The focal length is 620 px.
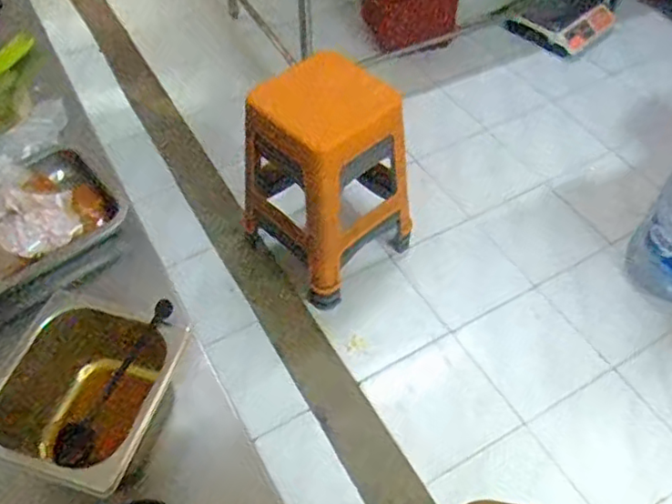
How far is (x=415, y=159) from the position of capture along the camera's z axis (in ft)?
6.952

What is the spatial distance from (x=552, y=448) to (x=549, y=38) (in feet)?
5.762

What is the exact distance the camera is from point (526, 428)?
158.8cm

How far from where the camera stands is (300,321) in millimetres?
1729

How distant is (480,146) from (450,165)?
0.508 ft

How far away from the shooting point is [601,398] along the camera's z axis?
1619mm

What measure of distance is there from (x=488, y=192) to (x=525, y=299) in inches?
19.93

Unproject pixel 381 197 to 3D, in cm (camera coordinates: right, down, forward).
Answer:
(13.9, -16.8, 191.5)

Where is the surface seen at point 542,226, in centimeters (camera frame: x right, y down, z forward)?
(66.9, -8.4, 201.0)

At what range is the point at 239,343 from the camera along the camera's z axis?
175.1 centimetres

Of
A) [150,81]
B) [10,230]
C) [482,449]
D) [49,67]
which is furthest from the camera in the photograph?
[150,81]

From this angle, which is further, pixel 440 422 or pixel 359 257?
pixel 359 257

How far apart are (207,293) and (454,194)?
89.9 cm

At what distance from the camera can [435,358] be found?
5.575 ft

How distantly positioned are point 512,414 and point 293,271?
0.711 m

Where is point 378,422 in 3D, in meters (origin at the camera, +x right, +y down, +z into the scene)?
(0.109, 0.438, 1.589)

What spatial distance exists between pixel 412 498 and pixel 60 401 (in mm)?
1057

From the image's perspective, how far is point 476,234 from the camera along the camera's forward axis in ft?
6.494

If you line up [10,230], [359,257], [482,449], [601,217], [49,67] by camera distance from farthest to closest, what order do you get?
[601,217], [359,257], [482,449], [49,67], [10,230]

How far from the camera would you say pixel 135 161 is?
1.905 metres

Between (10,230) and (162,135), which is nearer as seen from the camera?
(10,230)

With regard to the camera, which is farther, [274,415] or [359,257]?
[359,257]

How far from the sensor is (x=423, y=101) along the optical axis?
85.04 inches
